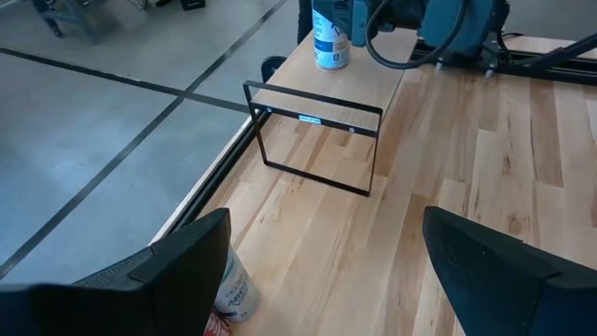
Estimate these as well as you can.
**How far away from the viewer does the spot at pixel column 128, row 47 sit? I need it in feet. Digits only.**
9.3

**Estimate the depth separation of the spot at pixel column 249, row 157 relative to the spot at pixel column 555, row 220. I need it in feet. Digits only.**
0.5

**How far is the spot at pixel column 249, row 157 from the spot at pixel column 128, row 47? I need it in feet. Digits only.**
9.7

